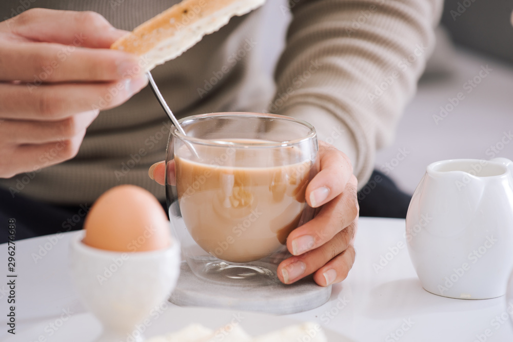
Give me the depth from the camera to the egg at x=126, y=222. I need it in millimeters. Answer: 340mm
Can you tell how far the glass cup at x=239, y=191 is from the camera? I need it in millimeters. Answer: 468mm
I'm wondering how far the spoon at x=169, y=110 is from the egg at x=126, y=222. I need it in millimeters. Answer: 141mm
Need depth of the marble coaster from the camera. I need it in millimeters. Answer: 469mm
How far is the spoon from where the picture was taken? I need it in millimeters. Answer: 467mm
